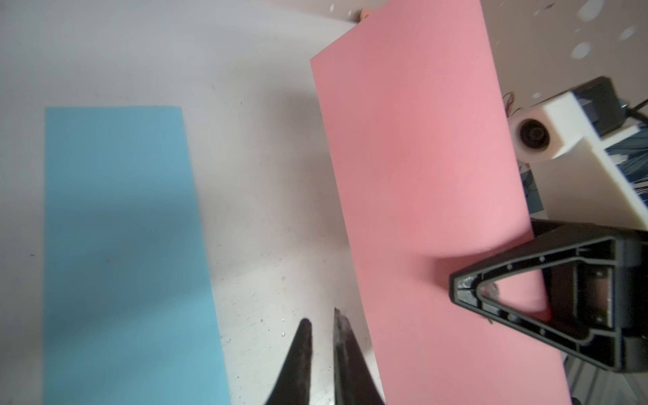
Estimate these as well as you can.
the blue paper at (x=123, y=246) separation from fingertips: 19.5 centimetres
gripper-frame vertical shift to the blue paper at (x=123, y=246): 3.3 centimetres down
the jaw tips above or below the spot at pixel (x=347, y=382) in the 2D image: above
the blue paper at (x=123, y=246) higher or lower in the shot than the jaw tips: higher
